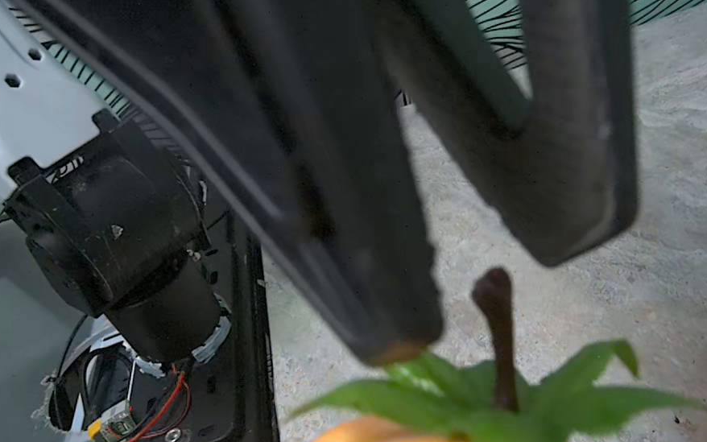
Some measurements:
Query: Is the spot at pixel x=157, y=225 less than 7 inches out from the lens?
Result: Nope.
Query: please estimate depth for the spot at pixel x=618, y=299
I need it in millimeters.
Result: 332 millimeters.
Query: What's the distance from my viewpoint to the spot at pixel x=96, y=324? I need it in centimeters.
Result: 47.1 centimeters.
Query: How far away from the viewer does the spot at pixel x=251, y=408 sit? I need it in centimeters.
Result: 35.7 centimeters.
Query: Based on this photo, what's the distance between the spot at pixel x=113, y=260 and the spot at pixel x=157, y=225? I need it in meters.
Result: 0.030 meters.
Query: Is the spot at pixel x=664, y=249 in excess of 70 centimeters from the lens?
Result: Nope.
